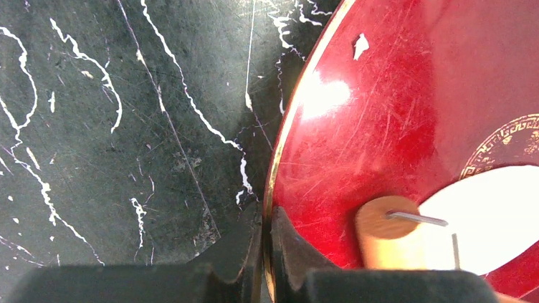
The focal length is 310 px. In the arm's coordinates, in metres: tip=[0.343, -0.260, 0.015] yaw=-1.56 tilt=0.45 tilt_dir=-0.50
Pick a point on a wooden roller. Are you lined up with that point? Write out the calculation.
Wooden roller: at (391, 243)
Spot straight below the gripper: (265, 210)
Offset right in the image ≈ 0.054 m
Offset up in the image ≈ -0.009 m
Image right, in the arm's axes = (cos(yaw), sin(yaw)) = (cos(-1.56), sin(-1.56)) = (0.011, -1.000)
Image up, in the arm's axes = (-sin(yaw), cos(yaw)) = (1.000, 0.011)
Move = offset right × image right + offset up × image up = 0.054 × (0.011, -1.000) + (-0.009) × (1.000, 0.011) = (-0.008, -0.054) m
Target = tip + move = (0.343, -0.260) + (-0.008, -0.054) = (0.335, -0.314) m
Distance to move = √((-0.008)² + (-0.054)²) = 0.055 m
Lined up (within 0.02 m)? 0.055 ≥ 0.02, so no
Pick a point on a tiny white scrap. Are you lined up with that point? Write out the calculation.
Tiny white scrap: at (362, 44)
Spot straight below the gripper: (265, 210)
Offset right in the image ≈ 0.039 m
Offset up in the image ≈ 0.075 m
Image right, in the arm's axes = (cos(yaw), sin(yaw)) = (cos(-1.56), sin(-1.56)) = (0.011, -1.000)
Image up, in the arm's axes = (-sin(yaw), cos(yaw)) = (1.000, 0.011)
Move = offset right × image right + offset up × image up = 0.039 × (0.011, -1.000) + 0.075 × (1.000, 0.011) = (0.075, -0.038) m
Target = tip + move = (0.343, -0.260) + (0.075, -0.038) = (0.418, -0.298) m
Distance to move = √(0.075² + (-0.038)²) = 0.084 m
Lined up (within 0.02 m)? 0.084 ≥ 0.02, so no
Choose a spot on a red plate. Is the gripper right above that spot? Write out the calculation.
Red plate: at (450, 105)
Spot straight below the gripper: (265, 210)
Offset right in the image ≈ 0.090 m
Offset up in the image ≈ 0.047 m
Image right, in the arm's axes = (cos(yaw), sin(yaw)) = (cos(-1.56), sin(-1.56)) = (0.011, -1.000)
Image up, in the arm's axes = (-sin(yaw), cos(yaw)) = (1.000, 0.011)
Move = offset right × image right + offset up × image up = 0.090 × (0.011, -1.000) + 0.047 × (1.000, 0.011) = (0.048, -0.089) m
Target = tip + move = (0.343, -0.260) + (0.048, -0.089) = (0.391, -0.349) m
Distance to move = √(0.048² + (-0.089)²) = 0.101 m
Lined up (within 0.02 m)? 0.101 ≥ 0.02, so no
